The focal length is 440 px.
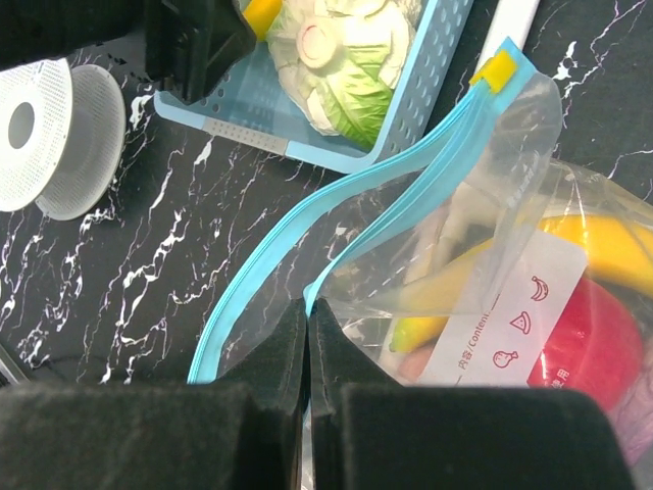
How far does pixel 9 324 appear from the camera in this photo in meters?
0.57

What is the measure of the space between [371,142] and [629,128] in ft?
0.53

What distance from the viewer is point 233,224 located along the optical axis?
416mm

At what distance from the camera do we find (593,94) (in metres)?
0.29

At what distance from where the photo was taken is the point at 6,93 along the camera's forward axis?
1.678 feet

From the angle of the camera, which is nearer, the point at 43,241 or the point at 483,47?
the point at 483,47

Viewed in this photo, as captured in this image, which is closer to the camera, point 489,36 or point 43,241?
point 489,36

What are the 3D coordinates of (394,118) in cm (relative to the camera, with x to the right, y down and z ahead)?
(4.1, -7.6, 27.0)

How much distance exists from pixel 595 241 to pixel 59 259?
0.56 meters

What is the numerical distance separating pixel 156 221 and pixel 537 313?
0.39m

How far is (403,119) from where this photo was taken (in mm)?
287

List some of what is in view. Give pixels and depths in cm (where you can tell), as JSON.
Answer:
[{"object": "clear zip-top bag", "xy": [493, 194]}, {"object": "banana", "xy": [620, 245], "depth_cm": 21.8}, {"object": "red apple", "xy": [596, 352]}]

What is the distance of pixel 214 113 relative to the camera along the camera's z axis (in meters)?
0.41

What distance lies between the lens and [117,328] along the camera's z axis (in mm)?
475

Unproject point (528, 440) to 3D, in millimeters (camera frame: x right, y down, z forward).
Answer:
(14, 14, 32)

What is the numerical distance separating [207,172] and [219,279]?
10.9 centimetres

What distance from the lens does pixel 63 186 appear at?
539 millimetres

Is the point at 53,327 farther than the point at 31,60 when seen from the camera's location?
Yes
